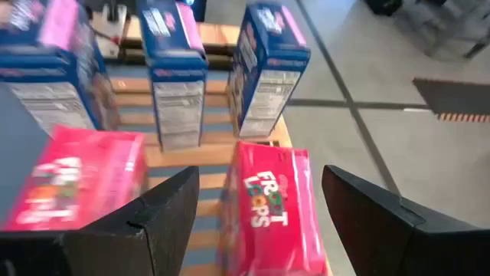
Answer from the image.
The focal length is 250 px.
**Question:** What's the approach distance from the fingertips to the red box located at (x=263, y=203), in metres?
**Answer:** 0.008 m

